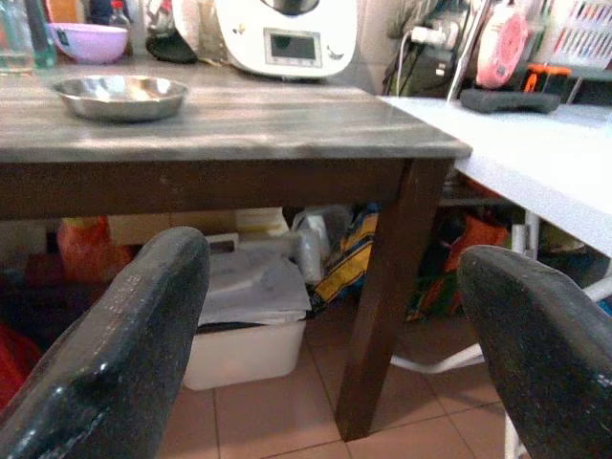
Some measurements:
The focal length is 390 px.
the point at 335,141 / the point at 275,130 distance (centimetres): 7.5
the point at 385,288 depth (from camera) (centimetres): 64.2
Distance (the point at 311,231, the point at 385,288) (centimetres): 46.1
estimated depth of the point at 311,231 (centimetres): 107.8
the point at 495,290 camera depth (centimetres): 8.7
